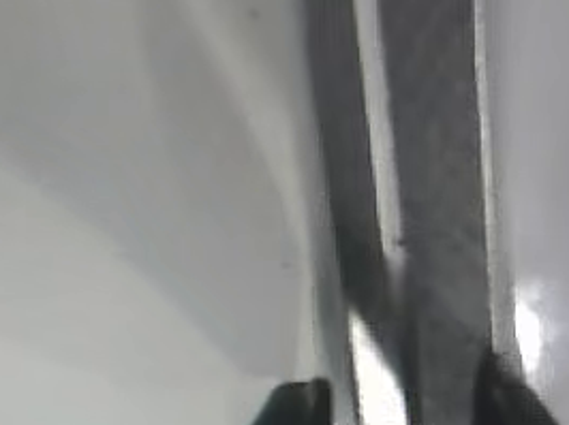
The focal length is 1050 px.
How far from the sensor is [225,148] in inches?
4.10

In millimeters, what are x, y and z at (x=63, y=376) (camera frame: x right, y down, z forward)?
(-25, 19, 123)

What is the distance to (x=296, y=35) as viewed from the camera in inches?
3.86

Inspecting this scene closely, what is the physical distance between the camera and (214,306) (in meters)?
0.116

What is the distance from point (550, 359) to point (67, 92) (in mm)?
61

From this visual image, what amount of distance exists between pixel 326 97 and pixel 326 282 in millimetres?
22

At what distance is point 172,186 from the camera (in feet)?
0.351

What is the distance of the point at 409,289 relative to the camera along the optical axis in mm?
113

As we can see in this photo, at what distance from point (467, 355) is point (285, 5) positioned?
4.7 cm

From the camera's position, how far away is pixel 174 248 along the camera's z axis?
0.366 feet

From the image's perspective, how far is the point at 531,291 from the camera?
113 millimetres

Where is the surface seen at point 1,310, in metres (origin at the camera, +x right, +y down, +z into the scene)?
(-0.030, 0.011, 0.118)

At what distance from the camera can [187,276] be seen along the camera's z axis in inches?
4.48

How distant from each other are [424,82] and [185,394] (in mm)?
48

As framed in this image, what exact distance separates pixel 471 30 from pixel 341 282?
0.032 metres

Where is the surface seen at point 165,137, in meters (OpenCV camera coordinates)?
(-0.011, -0.007, 0.104)

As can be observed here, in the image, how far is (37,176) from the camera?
0.109 meters

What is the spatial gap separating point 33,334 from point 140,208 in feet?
0.071
